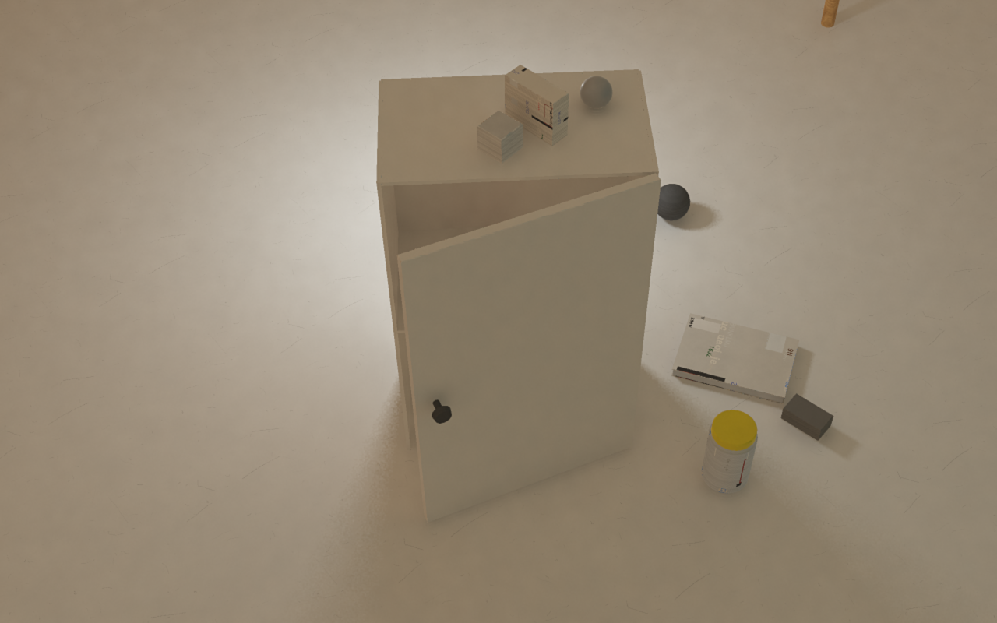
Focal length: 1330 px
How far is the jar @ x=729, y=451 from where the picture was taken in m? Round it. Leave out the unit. 2.0
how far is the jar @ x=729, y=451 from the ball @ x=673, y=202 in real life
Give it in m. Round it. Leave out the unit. 0.6
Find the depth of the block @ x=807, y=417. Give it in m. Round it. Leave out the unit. 2.1
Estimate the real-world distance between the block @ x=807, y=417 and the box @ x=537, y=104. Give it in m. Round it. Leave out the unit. 0.7
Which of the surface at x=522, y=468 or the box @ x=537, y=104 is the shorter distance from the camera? box @ x=537, y=104
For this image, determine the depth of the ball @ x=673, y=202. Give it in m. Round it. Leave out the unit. 2.4
